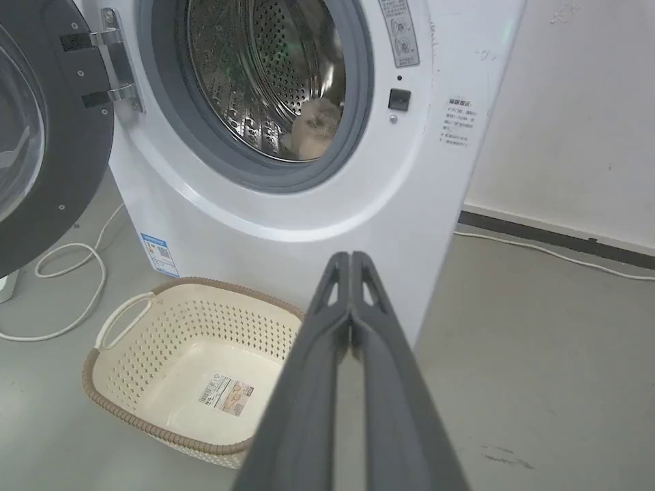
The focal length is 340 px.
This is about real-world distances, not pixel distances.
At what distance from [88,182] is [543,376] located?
0.873 meters

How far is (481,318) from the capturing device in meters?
0.741

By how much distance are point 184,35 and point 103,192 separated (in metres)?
0.823

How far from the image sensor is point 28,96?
0.358 m

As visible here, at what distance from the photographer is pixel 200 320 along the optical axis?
2.151 feet

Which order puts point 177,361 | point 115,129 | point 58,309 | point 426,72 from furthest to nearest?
1. point 58,309
2. point 177,361
3. point 115,129
4. point 426,72

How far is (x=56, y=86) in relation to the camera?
1.409ft

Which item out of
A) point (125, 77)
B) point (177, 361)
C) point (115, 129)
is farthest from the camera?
point (177, 361)

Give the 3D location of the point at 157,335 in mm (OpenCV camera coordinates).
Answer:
(-304, 161, 603)

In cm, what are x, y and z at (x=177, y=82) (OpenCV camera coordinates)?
(-23.2, -25.2, 51.7)

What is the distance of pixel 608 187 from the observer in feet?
2.568

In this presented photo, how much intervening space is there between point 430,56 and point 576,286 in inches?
30.73

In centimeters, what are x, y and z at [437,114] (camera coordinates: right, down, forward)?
(11.5, -13.8, 34.3)

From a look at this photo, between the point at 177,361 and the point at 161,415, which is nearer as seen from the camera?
the point at 161,415

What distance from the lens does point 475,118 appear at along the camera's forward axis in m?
0.330

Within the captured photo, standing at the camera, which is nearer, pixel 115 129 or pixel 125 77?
pixel 125 77

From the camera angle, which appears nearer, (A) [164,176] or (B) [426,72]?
(B) [426,72]

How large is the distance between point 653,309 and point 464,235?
0.484m

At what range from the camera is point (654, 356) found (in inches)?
25.80

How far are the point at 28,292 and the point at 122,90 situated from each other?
0.595 metres

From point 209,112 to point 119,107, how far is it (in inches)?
5.33

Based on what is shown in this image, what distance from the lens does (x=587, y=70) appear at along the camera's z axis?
2.209 feet

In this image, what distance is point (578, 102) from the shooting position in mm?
712
